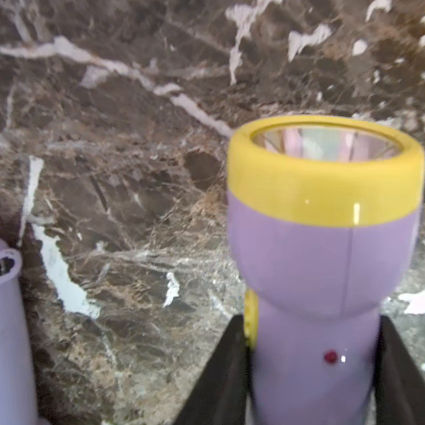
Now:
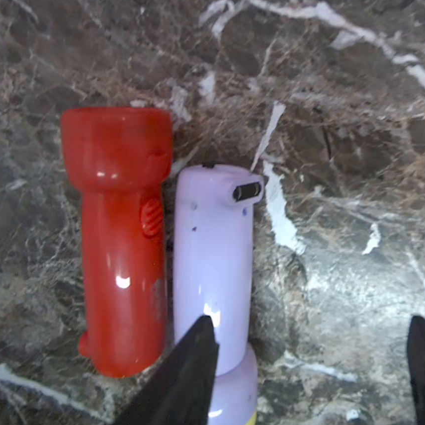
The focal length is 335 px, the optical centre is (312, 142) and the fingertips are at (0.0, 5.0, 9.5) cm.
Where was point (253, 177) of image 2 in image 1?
out of view
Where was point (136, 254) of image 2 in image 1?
out of view
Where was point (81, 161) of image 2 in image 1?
out of view
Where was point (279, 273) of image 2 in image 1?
[77, 342]
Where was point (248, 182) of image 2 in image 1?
out of view
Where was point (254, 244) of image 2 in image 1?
[39, 318]
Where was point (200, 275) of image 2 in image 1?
out of view
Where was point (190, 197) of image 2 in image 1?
out of view
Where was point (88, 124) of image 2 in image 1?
out of view
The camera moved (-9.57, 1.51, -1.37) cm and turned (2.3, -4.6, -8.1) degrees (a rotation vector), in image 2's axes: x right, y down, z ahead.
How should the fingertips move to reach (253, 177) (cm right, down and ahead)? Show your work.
In image 1: out of view, so can't triangulate
Depth by eye: about 15.7 cm
Right of the camera = (x - centre x) * depth / focal length = (253 - 312) * 15.7 / 335 = -2.8 cm
Down from the camera = (y - centre y) * depth / focal length = (177 - 142) * 15.7 / 335 = 1.6 cm
Offset = (right, down, depth) - fingertips = (-2.8, 1.6, 15.7) - (0.0, 5.0, 9.5) = (-2.8, -3.4, 6.2) cm
Between the fingers? no
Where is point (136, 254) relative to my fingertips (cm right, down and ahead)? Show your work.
In image 1: out of view, so can't triangulate
Depth by eye: about 15.4 cm
Right of the camera: about -8.1 cm
Down from the camera: about 4.8 cm
Offset = (right, down, depth) - fingertips = (-8.1, 4.8, 15.4) - (0.0, 5.0, 9.5) = (-8.1, -0.2, 5.9) cm
Between the fingers? no
